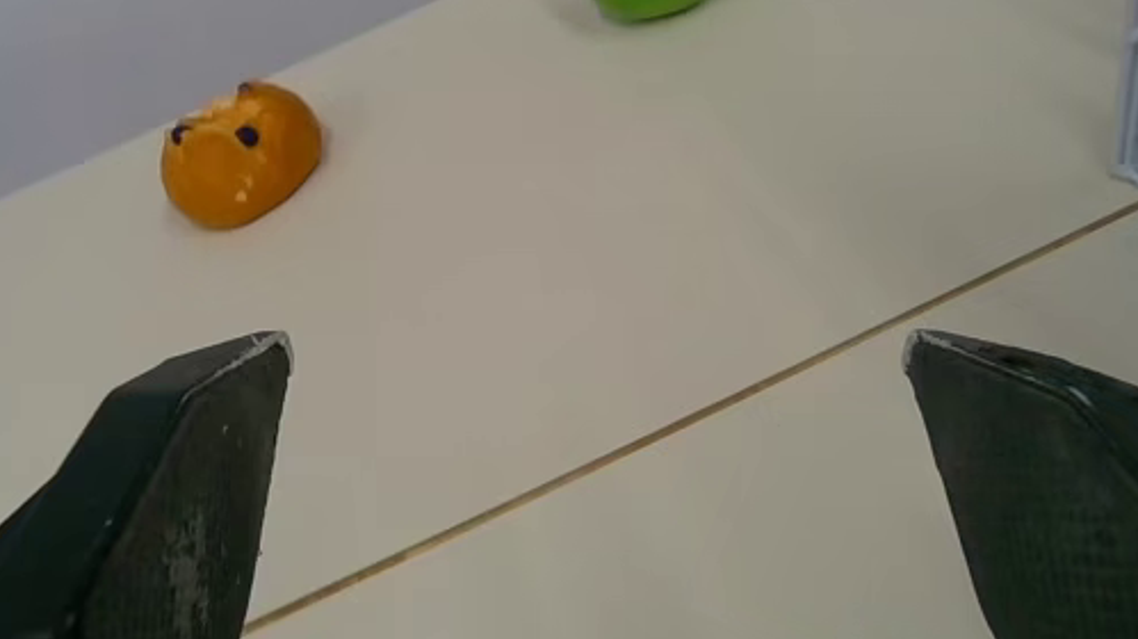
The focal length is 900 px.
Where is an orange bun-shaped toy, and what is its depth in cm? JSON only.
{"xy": [236, 158], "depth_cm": 43.7}
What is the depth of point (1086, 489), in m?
0.071
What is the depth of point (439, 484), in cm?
28.9
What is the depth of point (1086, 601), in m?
0.071
